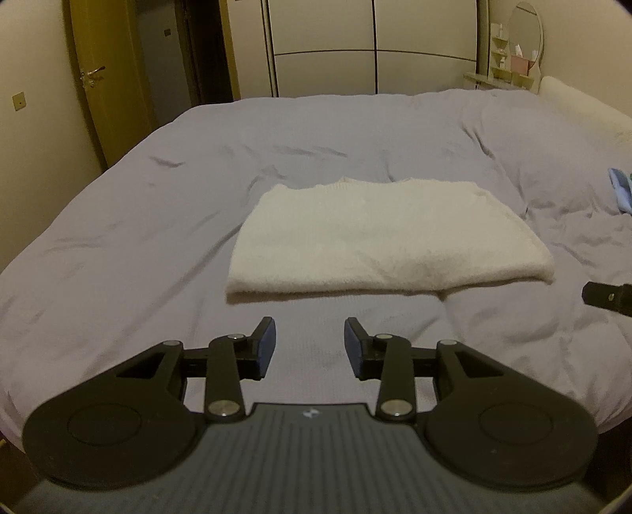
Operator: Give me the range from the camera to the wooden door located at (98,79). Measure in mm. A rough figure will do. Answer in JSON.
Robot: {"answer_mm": 1219}
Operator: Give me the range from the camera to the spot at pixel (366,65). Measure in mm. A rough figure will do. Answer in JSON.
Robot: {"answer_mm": 1725}
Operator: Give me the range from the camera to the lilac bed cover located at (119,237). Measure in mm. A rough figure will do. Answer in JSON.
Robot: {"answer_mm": 490}
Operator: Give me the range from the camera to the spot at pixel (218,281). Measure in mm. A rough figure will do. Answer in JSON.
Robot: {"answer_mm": 387}
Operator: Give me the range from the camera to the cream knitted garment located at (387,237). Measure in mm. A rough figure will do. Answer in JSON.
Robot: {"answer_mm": 391}
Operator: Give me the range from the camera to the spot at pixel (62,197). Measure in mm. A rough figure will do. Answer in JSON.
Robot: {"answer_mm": 1407}
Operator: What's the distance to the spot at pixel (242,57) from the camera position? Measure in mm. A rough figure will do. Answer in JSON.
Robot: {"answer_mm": 1572}
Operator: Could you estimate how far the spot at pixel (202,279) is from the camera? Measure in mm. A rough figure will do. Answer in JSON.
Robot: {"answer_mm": 397}
